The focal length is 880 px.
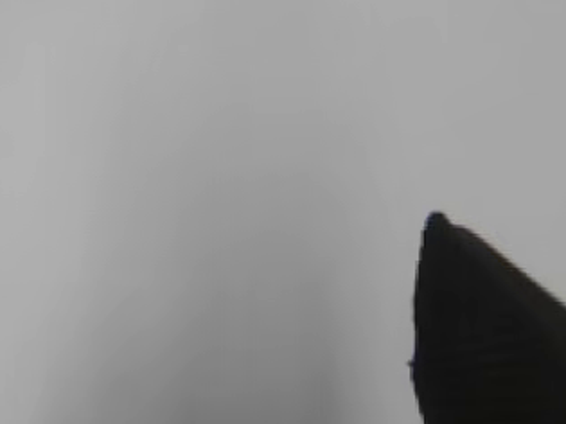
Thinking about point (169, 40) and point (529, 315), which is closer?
point (529, 315)

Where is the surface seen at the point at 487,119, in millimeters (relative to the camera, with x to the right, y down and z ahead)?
(93, -43, 411)

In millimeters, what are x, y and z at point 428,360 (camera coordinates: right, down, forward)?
(19, 19, 120)

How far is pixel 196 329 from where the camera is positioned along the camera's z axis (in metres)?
0.347

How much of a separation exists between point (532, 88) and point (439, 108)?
4.8 centimetres

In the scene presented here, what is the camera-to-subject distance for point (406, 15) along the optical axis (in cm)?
43.1

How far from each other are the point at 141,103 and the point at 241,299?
99 mm

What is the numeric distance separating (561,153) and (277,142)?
127 millimetres

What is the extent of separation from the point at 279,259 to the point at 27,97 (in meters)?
0.131

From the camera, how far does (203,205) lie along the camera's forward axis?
0.370m

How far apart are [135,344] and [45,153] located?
9.1cm

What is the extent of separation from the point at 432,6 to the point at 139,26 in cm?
14.5

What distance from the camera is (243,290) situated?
1.171 ft

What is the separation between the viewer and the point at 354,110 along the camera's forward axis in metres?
0.402

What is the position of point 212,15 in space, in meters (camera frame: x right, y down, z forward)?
(-0.033, -0.094, 0.413)

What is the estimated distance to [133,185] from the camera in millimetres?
369

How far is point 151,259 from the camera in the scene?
1.168 feet

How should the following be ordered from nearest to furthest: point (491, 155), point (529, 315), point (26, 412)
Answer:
point (529, 315)
point (26, 412)
point (491, 155)

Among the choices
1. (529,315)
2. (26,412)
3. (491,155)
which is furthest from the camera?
(491,155)

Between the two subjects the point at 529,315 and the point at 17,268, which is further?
the point at 17,268

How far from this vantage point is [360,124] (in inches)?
15.72

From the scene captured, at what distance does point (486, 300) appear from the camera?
0.102 metres
